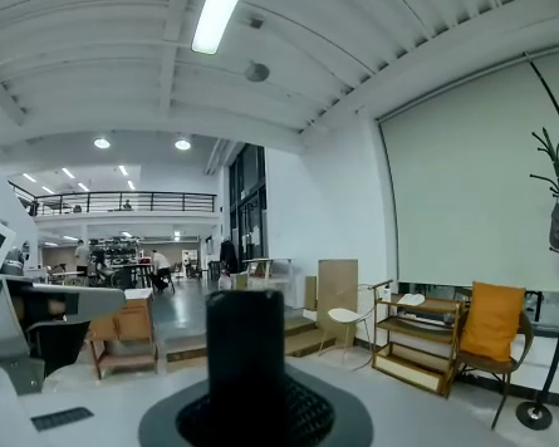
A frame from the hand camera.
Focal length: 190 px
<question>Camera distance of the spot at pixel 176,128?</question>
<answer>208.5 cm.</answer>
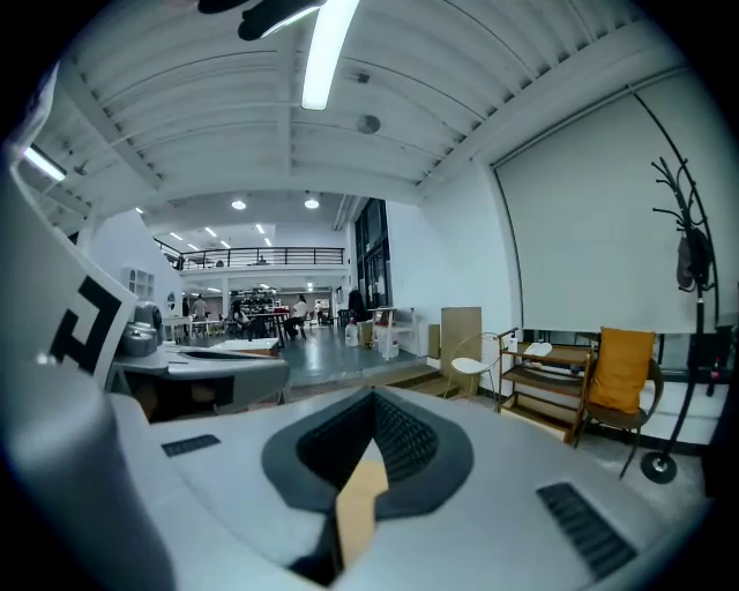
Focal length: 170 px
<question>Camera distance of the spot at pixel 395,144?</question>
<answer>165.9 cm.</answer>
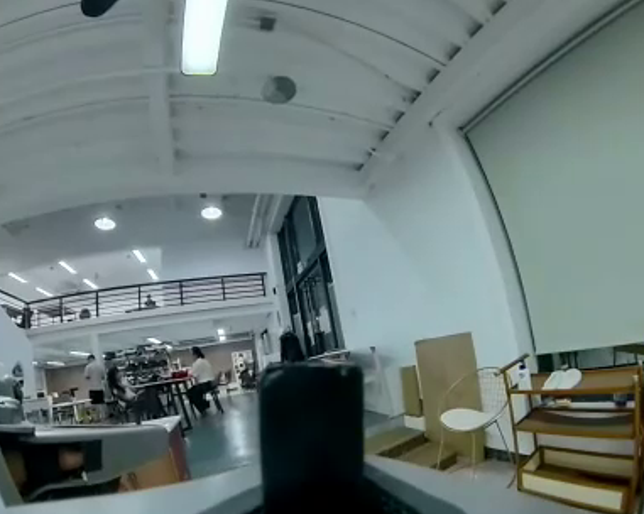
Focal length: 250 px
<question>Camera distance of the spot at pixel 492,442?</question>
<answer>129.8 cm.</answer>
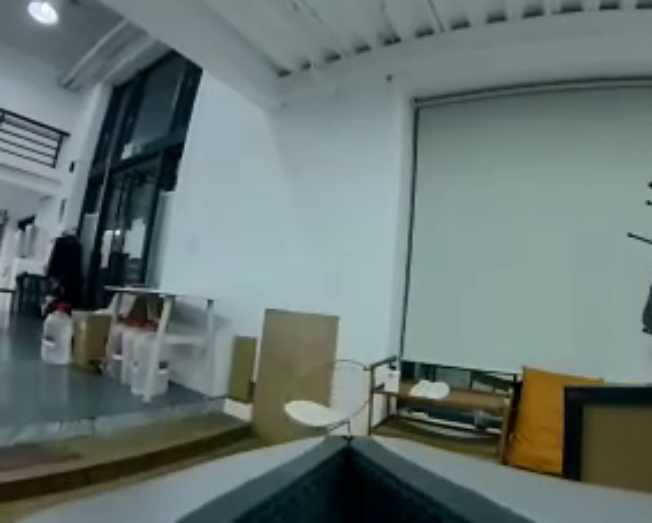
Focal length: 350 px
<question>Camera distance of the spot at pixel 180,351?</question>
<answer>268.3 cm.</answer>
